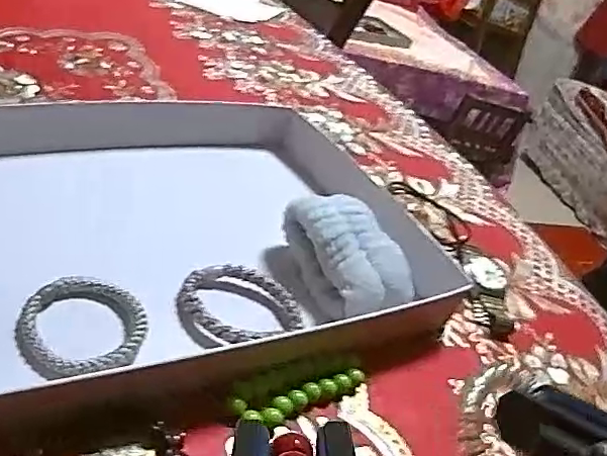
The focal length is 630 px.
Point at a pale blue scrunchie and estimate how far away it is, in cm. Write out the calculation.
Pixel: (346, 261)
Edges: (300, 271), (388, 236)
Apparent span = sqrt((388 - 300)^2 + (271 - 236)^2) = 95 px
True span: about 5.2 cm
Depth = focal length * true span / apparent span = 630 * 5.2 / 95 = 34.5 cm
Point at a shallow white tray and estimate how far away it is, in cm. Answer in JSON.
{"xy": [132, 119], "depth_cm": 39.8}
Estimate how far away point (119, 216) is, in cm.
34.9
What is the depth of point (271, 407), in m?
0.277
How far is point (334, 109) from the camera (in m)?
0.585
